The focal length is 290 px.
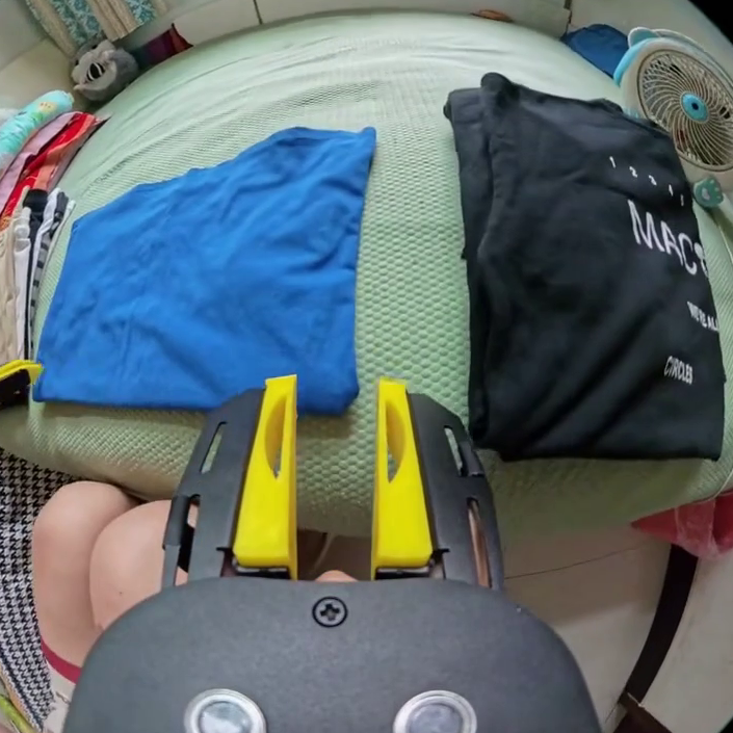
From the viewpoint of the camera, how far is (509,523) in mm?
209

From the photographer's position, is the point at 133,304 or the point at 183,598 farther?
the point at 133,304

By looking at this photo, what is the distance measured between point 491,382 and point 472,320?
0.039m

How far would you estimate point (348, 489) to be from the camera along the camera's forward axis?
210 mm

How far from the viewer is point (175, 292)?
25.5cm

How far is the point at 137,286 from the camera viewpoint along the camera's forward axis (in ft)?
0.871

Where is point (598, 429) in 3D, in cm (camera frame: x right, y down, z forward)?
(13.8, 3.4, 13.9)

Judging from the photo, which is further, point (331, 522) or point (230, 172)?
point (230, 172)

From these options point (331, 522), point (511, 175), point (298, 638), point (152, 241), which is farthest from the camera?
point (152, 241)

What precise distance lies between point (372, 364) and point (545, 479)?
0.537ft

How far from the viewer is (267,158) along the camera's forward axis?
0.287m

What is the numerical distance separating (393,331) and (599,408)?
0.496 ft

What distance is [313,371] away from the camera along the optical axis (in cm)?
21.5

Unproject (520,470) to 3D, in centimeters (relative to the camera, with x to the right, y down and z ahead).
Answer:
(11.7, 7.5, 19.3)

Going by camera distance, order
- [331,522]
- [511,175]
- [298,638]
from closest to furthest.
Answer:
[298,638]
[511,175]
[331,522]

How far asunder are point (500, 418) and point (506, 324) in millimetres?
52

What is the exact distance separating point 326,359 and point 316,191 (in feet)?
0.568

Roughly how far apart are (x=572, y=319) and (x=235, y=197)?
1.105 ft

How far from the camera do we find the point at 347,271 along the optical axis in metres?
0.239

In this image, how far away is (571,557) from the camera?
57.7 cm

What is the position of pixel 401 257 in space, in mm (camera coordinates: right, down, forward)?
(31, -94, 241)

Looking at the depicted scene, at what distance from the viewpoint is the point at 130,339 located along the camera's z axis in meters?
0.245

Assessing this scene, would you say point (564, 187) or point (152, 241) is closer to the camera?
point (564, 187)
